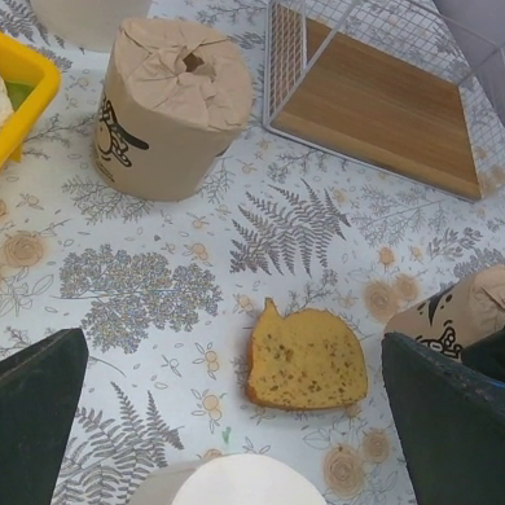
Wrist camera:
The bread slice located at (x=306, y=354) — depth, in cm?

about 41.7 cm

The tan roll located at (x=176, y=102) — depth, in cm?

about 34.5 cm

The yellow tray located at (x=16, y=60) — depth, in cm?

about 37.2 cm

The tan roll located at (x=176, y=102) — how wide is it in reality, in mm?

about 105 mm

